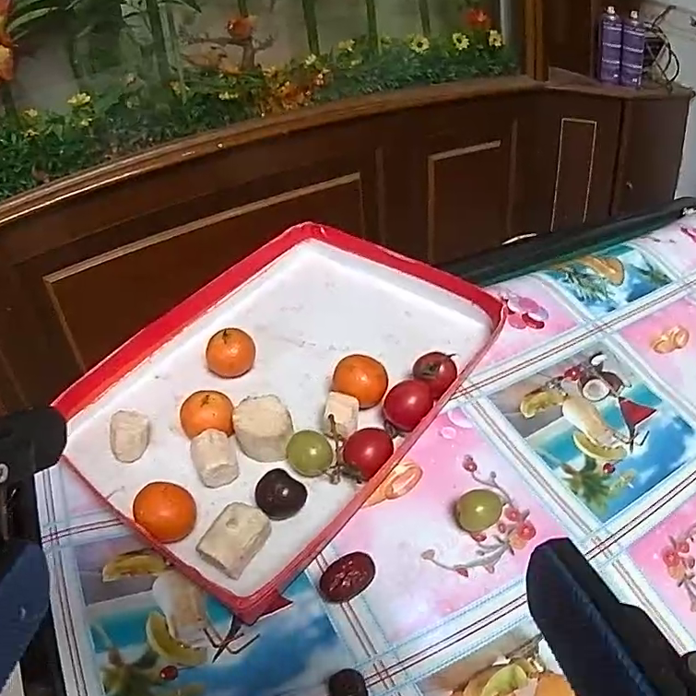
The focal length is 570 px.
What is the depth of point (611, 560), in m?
0.266
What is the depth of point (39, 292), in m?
0.957
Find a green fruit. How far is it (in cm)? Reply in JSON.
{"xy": [309, 452], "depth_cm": 32.4}
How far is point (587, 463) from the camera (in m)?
0.320
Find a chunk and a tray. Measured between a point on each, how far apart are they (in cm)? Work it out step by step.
Chunk: at (237, 535), depth ≈ 28.2 cm
Tray: at (319, 293), depth ≈ 45.8 cm
Gap across the image ≈ 15.9 cm
Depth gap = 45.8 - 28.2 = 17.6 cm
Distance = √(gap across the image² + depth gap²) = √(15.9² + 17.6²) = 23.7 cm
